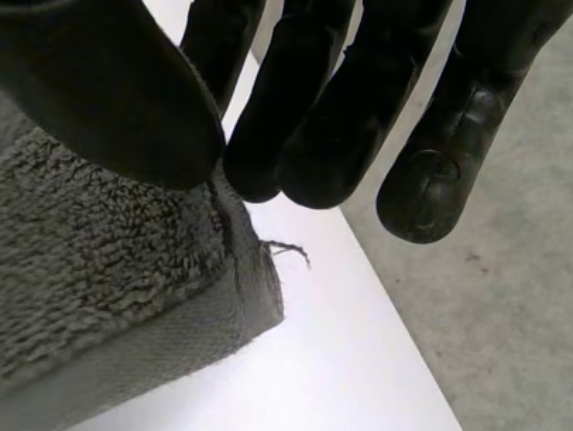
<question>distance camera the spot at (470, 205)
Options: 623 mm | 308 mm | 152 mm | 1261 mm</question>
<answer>623 mm</answer>
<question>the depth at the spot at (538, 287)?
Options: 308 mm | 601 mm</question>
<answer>601 mm</answer>
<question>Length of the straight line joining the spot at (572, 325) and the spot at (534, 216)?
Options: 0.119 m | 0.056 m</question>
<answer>0.119 m</answer>
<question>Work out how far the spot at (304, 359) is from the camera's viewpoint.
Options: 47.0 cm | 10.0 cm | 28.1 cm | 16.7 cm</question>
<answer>47.0 cm</answer>
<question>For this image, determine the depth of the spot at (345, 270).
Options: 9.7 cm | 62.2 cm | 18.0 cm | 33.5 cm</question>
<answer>62.2 cm</answer>
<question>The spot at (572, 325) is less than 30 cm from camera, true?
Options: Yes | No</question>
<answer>No</answer>
